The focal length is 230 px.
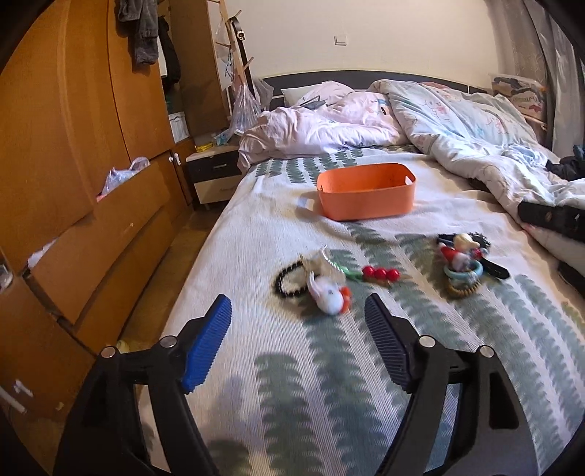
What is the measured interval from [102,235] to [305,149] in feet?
2.645

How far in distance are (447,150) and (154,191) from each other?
3.957 feet

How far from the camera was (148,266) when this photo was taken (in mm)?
892

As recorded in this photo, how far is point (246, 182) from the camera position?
766 millimetres

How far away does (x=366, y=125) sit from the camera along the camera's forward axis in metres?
0.849

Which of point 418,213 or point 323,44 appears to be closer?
point 418,213

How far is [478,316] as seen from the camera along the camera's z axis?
192 mm

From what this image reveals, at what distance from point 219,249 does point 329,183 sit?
0.941 feet

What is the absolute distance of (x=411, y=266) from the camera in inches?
12.02

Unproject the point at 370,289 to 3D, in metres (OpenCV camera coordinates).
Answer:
(0.103, 0.069, 0.288)

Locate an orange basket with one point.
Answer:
(366, 190)

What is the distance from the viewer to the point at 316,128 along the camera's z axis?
0.784m

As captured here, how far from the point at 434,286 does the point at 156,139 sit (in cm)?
146.6

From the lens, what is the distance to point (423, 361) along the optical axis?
6.2 cm

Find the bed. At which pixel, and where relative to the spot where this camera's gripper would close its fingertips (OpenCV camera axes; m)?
(256,227), offset (-0.074, -0.056, 0.313)

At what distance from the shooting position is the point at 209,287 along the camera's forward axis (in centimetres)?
33.0

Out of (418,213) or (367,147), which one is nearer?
(418,213)

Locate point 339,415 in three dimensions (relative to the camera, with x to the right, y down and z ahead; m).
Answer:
(0.042, 0.164, 0.160)

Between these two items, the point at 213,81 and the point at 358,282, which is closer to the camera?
the point at 358,282
